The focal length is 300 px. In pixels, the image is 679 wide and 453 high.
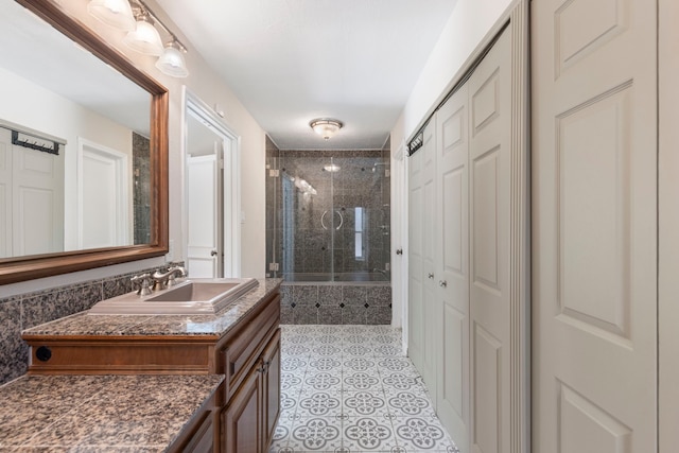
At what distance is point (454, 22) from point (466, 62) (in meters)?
0.32

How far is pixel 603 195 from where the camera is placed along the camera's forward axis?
0.74m

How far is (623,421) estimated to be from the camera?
2.28ft

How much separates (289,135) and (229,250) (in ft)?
5.66

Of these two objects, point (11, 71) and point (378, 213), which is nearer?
point (11, 71)

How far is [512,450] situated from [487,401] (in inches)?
8.8

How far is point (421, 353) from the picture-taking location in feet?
7.69

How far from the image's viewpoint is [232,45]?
190 centimetres

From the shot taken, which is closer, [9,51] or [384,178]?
[9,51]

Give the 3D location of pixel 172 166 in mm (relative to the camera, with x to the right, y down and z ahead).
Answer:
(-943, -341, 1707)

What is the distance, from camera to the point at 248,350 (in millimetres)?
1154

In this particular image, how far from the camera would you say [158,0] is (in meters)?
1.55

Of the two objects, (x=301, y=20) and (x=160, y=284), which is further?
(x=301, y=20)

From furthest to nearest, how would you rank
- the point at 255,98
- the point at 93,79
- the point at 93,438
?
the point at 255,98
the point at 93,79
the point at 93,438

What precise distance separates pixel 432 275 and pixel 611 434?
1318 millimetres

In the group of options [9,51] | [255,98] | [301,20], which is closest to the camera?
[9,51]

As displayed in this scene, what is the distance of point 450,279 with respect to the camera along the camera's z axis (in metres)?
1.71

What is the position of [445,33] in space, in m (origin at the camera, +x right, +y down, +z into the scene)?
(0.60, -1.10, 1.72)

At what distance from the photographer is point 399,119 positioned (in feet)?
10.2

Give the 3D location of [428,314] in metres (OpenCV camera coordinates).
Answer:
(0.64, 0.63, 2.17)

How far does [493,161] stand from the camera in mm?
1231

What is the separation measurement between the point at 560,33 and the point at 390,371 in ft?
7.89

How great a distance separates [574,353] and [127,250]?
1724mm
